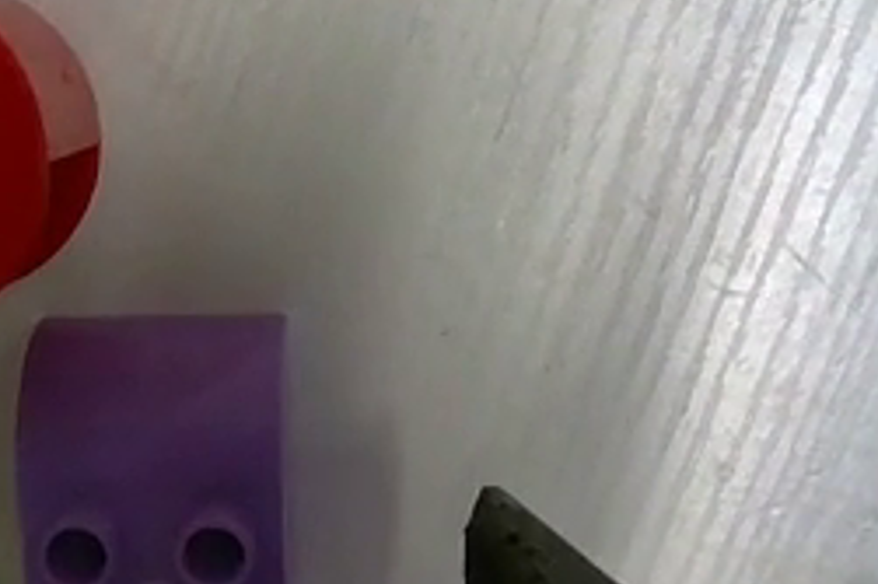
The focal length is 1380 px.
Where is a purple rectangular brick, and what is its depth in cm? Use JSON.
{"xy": [145, 414], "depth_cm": 15.6}
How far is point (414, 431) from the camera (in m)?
0.176
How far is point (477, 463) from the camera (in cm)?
17.6
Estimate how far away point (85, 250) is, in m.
0.173
